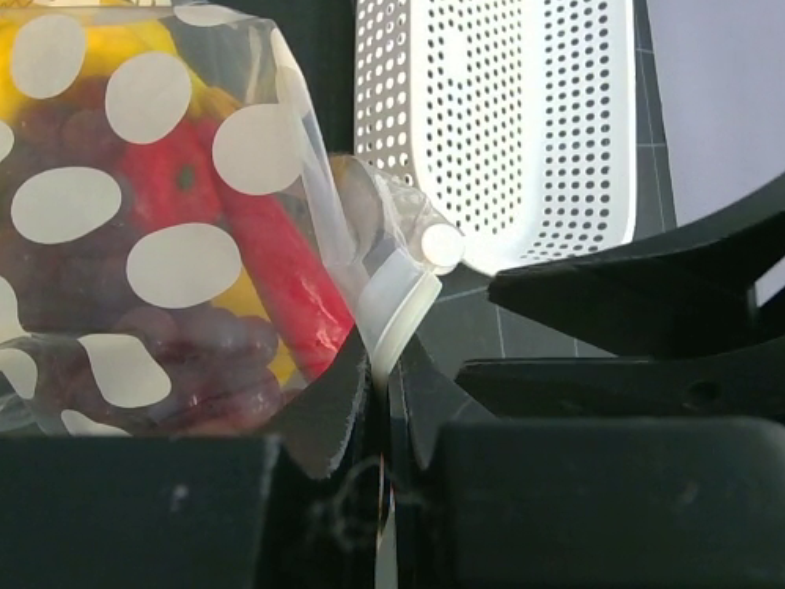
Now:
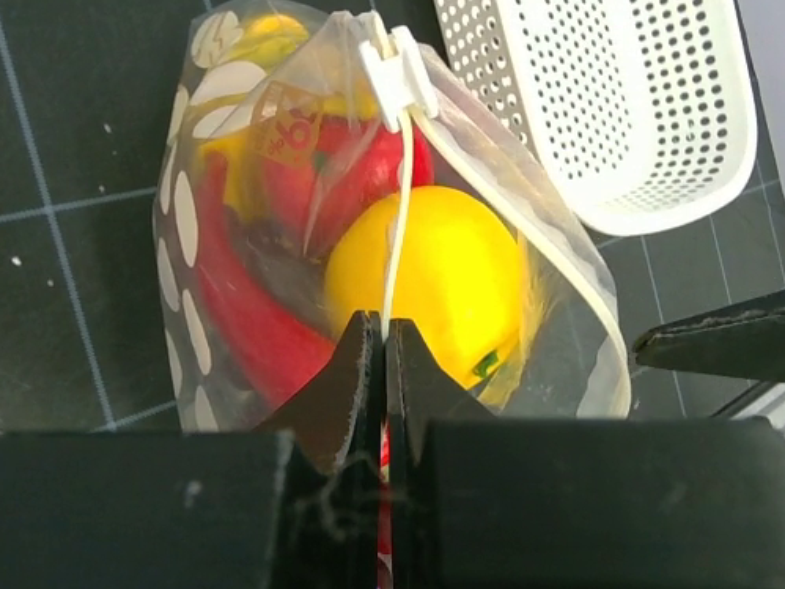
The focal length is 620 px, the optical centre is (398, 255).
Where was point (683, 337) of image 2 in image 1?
moved
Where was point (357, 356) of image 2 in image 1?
on the gripper
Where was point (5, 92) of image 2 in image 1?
out of view
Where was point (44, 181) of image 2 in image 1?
hidden
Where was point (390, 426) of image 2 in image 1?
on the gripper
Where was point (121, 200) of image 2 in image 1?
hidden
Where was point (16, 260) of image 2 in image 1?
out of view
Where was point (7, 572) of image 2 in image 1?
on the gripper
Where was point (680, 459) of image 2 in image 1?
on the gripper
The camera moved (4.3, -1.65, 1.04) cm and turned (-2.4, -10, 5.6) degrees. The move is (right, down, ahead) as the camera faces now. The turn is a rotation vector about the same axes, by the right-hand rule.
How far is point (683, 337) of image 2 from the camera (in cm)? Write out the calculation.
Match in image 1: it moved, so can't triangulate
Depth by eye ≈ 16.7 cm
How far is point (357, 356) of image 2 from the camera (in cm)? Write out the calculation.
Match in image 1: it moves with the camera, so can't triangulate
Depth by eye ≈ 11.5 cm
